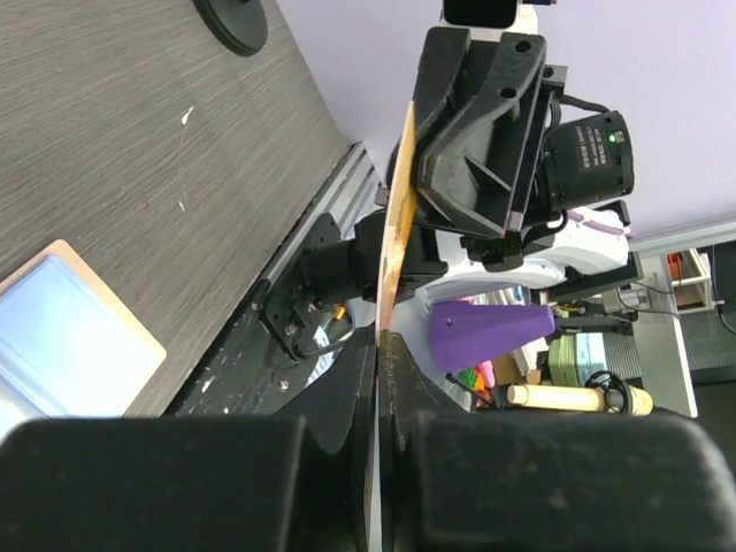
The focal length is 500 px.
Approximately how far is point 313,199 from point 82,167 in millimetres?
302

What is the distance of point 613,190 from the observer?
30.7 centimetres

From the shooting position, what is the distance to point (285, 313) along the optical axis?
489 millimetres

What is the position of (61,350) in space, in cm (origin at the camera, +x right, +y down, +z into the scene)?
(-17.7, 4.3, 29.1)

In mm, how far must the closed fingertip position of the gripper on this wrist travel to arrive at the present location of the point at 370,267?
335

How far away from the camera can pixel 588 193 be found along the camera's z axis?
12.19 inches

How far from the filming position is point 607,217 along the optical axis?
1.678ft

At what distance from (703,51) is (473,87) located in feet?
1.733

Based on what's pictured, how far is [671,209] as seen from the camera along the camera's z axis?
2.362 feet

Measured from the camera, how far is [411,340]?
777 mm

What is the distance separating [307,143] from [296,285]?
0.210 metres

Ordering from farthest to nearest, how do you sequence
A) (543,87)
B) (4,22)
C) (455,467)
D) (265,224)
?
(265,224) → (4,22) → (543,87) → (455,467)

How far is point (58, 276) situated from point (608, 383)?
29.57 inches

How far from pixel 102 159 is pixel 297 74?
0.354m

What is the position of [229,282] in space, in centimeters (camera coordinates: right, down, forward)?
(-12.1, 0.6, 44.0)

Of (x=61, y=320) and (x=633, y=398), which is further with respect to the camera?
(x=633, y=398)

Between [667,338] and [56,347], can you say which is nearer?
[56,347]

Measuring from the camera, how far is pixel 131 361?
33.0cm

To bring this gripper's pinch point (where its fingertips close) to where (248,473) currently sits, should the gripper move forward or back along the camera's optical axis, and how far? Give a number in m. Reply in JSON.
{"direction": "back", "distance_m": 0.117}

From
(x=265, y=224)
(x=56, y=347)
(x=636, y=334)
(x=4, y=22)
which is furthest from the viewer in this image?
(x=636, y=334)

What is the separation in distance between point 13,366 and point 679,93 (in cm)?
74.1

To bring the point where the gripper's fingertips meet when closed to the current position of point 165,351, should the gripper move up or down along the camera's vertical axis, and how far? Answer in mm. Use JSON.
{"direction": "down", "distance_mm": 35}

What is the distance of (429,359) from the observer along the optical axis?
83.0cm

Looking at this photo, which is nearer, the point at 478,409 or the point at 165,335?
the point at 165,335

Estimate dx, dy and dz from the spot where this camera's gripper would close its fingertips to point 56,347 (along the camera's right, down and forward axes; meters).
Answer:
(-0.180, 0.023, 0.139)

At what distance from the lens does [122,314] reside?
0.334 m

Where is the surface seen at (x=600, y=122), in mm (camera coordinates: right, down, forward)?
(147, -97, 307)
